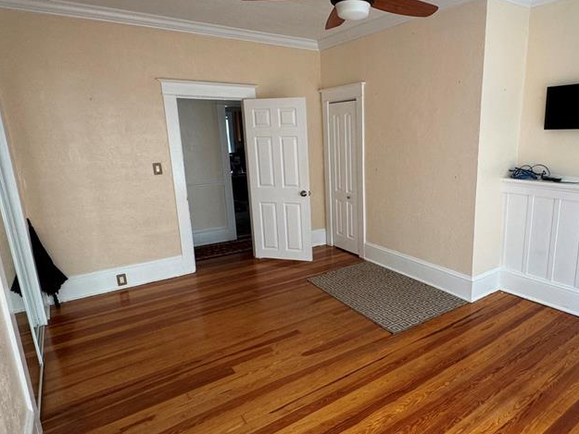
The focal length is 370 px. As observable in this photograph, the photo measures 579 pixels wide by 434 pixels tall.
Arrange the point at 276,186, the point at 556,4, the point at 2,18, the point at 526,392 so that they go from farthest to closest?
the point at 276,186 > the point at 2,18 > the point at 556,4 > the point at 526,392

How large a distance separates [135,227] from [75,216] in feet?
1.68

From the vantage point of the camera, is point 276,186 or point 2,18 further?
point 276,186

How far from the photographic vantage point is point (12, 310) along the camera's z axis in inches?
87.3

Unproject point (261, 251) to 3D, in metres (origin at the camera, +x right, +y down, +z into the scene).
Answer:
(-0.28, 0.44, 4.90)

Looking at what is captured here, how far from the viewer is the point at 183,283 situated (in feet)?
14.0

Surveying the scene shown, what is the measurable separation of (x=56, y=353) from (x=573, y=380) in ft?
11.8

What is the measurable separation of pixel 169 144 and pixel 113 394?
8.28ft

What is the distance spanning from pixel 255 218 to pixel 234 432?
2983mm

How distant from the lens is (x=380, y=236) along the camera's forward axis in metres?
4.24

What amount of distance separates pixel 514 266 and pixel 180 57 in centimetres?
397

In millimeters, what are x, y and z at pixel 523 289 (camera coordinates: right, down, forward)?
(2202, 678, 3138)

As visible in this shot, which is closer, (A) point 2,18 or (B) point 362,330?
(B) point 362,330

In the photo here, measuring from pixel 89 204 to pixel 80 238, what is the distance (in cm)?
33

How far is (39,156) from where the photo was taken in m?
3.81

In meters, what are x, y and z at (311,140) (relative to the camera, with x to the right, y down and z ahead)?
(0.36, -1.02, 5.02)

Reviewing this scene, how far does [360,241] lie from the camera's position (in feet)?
15.1

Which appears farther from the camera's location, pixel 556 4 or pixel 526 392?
pixel 556 4

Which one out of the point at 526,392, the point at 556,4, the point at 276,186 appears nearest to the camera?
the point at 526,392

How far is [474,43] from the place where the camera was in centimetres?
283

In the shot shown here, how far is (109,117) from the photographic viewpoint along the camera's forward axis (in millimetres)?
3997

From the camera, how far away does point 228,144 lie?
19.0 feet

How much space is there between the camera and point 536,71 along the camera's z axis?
9.63 feet
